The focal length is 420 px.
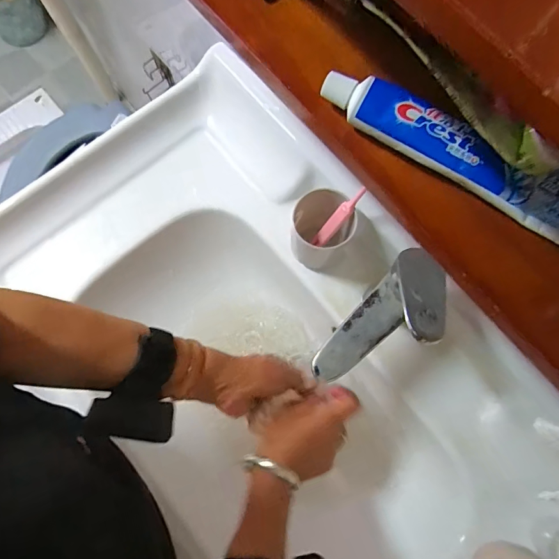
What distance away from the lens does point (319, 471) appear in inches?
17.48

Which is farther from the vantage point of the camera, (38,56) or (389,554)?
(38,56)

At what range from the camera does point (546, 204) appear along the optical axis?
234mm

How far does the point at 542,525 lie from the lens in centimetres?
47.4

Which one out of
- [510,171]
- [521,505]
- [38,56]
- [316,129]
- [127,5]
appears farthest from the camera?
[38,56]

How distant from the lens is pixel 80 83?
1553 mm

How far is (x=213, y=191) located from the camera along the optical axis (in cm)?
58.2

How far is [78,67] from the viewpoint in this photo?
1.52 metres

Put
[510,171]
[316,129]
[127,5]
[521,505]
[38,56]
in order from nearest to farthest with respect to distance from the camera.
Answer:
[510,171] → [316,129] → [521,505] → [127,5] → [38,56]

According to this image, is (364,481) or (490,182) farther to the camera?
(364,481)

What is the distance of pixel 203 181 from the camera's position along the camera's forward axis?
0.58 meters

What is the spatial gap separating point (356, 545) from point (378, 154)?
511 millimetres

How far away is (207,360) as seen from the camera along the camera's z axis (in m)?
0.41

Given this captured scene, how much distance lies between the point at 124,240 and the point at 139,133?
14.6 centimetres

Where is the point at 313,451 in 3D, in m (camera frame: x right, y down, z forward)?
(0.036, 0.183, 0.441)

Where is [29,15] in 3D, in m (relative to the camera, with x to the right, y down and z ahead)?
(-0.831, -0.876, 1.379)

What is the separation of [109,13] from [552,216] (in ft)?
4.36

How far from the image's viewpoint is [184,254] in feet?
1.96

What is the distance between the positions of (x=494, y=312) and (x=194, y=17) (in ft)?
4.32

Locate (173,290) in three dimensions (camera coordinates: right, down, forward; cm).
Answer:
(-15.8, 1.6, 61.9)

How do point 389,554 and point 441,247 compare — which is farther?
point 389,554

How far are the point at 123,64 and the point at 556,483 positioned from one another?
1.58m

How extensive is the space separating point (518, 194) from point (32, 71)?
1828 millimetres
